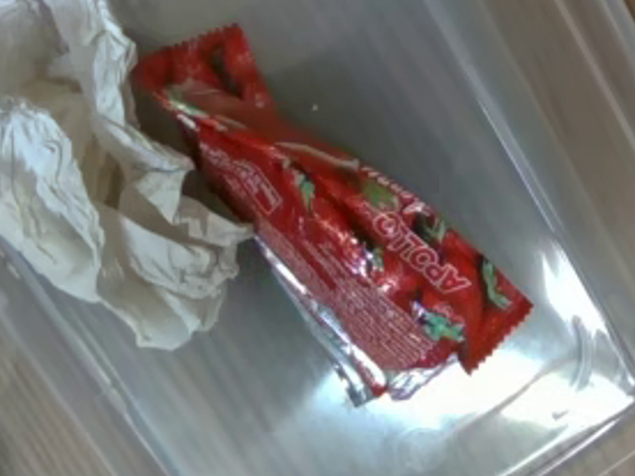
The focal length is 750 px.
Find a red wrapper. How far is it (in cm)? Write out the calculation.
Position in the image: (412, 306)
Opposite edges: (150, 57), (452, 360)
Size in the image = sqrt((452 - 150)^2 + (360 - 57)^2) = 428 px
Physical size: about 12.9 cm
Distance from the camera = focal length * physical size / size in the image = 750 * 12.9 / 428 = 22.6 cm
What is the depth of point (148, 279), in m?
0.230
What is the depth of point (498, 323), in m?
0.230
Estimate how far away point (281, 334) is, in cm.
27.1
